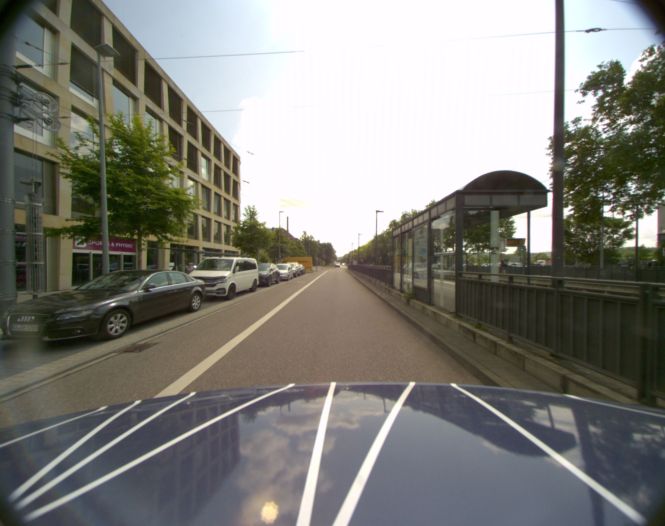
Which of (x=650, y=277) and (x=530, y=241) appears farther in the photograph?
(x=650, y=277)

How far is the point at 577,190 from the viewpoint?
64.6 ft

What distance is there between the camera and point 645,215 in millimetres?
21823

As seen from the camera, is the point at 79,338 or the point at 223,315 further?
the point at 223,315

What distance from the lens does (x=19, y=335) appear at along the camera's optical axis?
13.5 feet

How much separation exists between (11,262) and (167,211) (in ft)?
15.8

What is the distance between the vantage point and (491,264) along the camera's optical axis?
461cm

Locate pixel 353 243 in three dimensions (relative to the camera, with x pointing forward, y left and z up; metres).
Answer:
(40.83, -3.50, 3.91)

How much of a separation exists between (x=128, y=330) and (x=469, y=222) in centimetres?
957

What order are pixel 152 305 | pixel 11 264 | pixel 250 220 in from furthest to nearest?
1. pixel 250 220
2. pixel 11 264
3. pixel 152 305

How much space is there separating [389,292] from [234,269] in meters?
7.11

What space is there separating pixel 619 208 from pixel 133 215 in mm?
39418

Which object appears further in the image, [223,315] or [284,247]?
[284,247]

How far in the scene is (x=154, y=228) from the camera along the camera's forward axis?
11313 millimetres

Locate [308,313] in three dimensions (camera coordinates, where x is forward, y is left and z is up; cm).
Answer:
(787, 84, -162)

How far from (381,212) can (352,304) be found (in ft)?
27.7

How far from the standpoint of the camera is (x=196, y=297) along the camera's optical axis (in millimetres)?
8068

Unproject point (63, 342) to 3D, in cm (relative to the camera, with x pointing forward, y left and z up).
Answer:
(425, 492, -140)

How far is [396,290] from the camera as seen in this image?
9.57 metres

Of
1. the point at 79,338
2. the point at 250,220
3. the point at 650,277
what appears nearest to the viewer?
the point at 79,338

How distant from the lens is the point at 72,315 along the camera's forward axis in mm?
4407

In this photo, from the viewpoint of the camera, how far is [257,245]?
83.1 feet

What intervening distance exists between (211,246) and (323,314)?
86.3 ft
